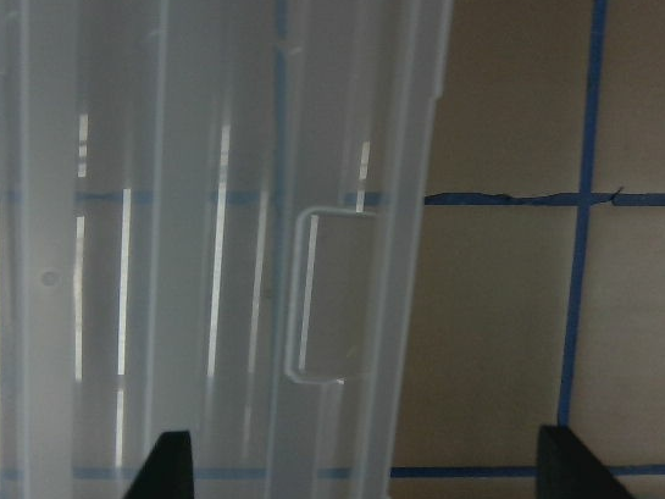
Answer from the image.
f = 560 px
1. Report the depth value at point x=522, y=4.
~416 millimetres
2. Report the depth value at point x=603, y=323.
~468 millimetres
3. Report the depth value at point x=527, y=228.
~450 millimetres
4. Report the depth value at point x=500, y=32.
~419 millimetres
5. Report the depth value at point x=527, y=445.
~489 millimetres
6. Report the depth value at point x=478, y=334.
~468 millimetres
7. What is the depth value of point x=449, y=410?
~481 millimetres
